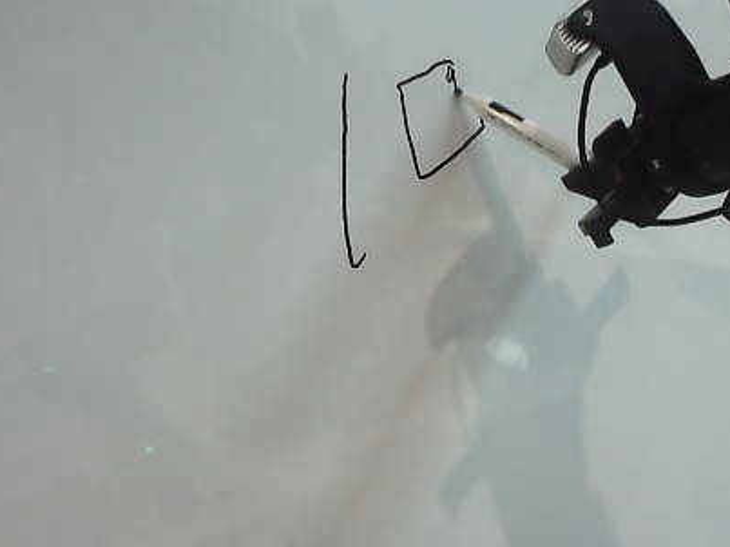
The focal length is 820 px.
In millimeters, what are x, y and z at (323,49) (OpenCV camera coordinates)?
(-27, -149, 555)

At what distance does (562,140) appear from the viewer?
23.90 inches

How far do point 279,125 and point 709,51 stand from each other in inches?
13.54

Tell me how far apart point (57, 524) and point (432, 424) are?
10.09 inches

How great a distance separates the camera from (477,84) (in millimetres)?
585

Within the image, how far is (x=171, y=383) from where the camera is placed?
0.552 meters

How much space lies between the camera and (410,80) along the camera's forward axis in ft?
1.879

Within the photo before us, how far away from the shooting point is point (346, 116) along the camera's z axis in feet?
1.850

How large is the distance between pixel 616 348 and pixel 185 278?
33.4 cm

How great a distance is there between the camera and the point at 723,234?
0.655 metres

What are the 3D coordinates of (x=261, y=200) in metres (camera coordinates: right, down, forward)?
(-0.068, -0.049, 0.555)

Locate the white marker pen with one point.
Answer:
[526, 131]

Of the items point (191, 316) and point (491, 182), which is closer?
point (191, 316)

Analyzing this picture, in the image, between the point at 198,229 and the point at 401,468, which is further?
the point at 401,468

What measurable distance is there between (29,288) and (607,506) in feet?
1.501

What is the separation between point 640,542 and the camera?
0.665 m

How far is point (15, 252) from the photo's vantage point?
52.0cm

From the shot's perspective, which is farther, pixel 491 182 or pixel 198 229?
pixel 491 182
